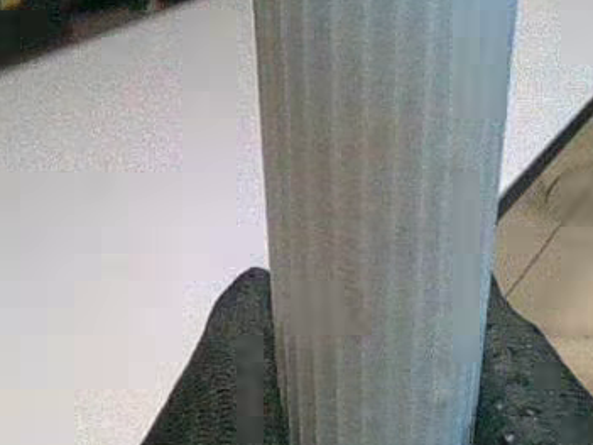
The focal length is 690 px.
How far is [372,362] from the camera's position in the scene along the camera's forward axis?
0.06 m

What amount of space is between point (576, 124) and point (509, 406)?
1.558ft

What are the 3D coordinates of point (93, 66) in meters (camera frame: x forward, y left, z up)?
(0.845, 0.246, 0.188)

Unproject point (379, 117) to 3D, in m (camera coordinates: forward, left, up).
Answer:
(0.059, -0.007, 0.009)

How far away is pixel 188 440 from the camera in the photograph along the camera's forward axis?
6.3 cm

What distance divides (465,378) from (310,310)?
17mm

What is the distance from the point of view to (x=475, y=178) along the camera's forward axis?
0.06 metres

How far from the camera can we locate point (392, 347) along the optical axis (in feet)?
0.21

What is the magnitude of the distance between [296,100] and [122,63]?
822 mm

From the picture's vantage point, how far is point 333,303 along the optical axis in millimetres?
64

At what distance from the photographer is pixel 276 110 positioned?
0.06 metres

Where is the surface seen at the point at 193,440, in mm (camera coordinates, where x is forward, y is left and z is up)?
(63, 10, -20)

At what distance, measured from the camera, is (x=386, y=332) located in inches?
2.48

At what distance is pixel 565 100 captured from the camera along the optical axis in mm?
513

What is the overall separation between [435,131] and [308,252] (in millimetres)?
16

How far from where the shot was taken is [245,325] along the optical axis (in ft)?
0.26

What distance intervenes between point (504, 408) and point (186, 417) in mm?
31
